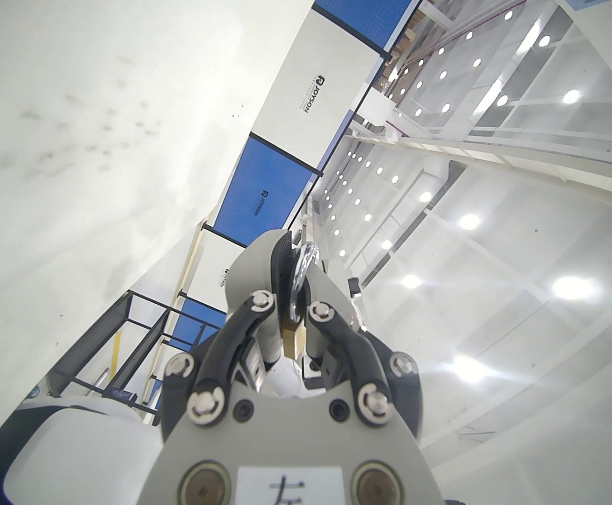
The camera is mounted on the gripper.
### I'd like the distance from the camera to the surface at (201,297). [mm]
4370 millimeters

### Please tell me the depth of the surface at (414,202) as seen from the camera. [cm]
896.5 centimeters

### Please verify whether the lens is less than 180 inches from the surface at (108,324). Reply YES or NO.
YES

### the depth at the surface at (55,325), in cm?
19.1 centimeters

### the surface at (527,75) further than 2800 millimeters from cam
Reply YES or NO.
YES

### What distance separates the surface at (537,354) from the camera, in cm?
450.2 centimeters

